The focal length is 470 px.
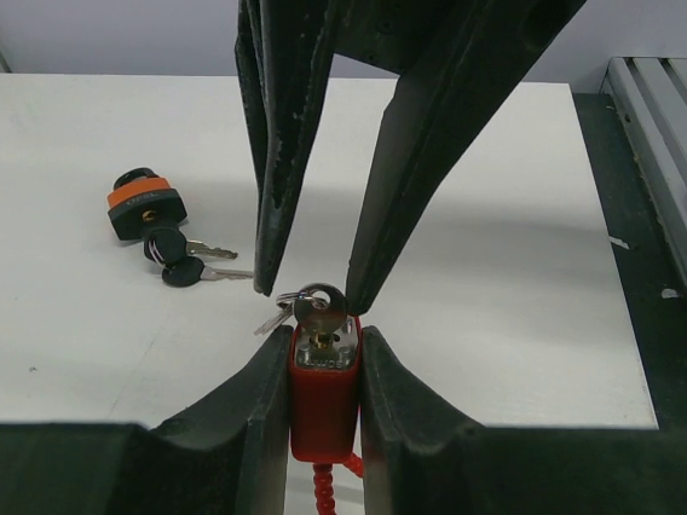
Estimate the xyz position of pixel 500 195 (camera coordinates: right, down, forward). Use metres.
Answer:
(0.105, -0.042, 0.319)

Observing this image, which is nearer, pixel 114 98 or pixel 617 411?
pixel 617 411

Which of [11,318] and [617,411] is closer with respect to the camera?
[617,411]

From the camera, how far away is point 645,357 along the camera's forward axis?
0.777 feet

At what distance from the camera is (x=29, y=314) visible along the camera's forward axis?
0.869 feet

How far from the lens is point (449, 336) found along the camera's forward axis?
0.235 m

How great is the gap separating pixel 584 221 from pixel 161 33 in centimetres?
49.7

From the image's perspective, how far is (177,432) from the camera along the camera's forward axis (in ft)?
0.224

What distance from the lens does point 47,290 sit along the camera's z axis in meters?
0.279

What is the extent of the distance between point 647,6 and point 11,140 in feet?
1.953

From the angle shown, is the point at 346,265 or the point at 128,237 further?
the point at 128,237

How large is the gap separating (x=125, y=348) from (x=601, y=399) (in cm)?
23.2

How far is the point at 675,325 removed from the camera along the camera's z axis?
0.251 metres

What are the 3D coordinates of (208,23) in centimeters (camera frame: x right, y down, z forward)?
(-14.9, -25.9, 52.6)

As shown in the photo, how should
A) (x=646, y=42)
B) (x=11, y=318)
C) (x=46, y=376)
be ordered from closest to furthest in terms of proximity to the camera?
(x=46, y=376), (x=11, y=318), (x=646, y=42)

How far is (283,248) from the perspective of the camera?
4.49 inches

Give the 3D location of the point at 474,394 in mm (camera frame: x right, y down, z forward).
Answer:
(59, 62, 210)

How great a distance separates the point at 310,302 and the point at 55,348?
192 millimetres

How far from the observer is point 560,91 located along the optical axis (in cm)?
42.6

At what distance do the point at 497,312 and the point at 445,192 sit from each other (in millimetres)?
108

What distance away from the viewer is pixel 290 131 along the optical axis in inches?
3.92

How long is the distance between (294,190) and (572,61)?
0.475 meters

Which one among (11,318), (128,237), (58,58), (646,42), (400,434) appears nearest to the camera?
(400,434)
